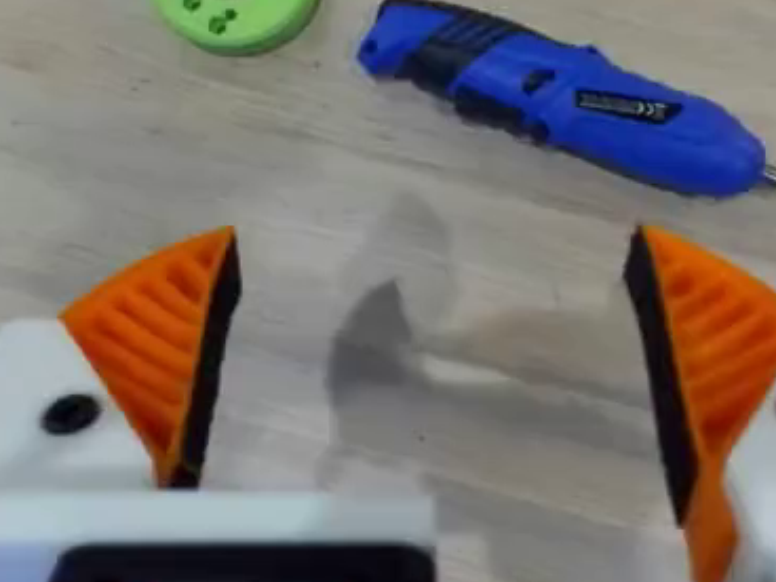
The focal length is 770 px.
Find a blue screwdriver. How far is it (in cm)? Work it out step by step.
Position in the image: (568, 70)
Edges: (565, 153), (601, 54)
Size in pixels = √((601 − 565)² + (153 − 54)²) = 105 px
Real size ≈ 5.1 cm
Distance = focal length × real size / size in pixels = 770 × 5.1 / 105 = 37.4 cm
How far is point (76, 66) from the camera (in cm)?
42.1
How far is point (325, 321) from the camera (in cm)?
39.9
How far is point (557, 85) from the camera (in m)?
0.368
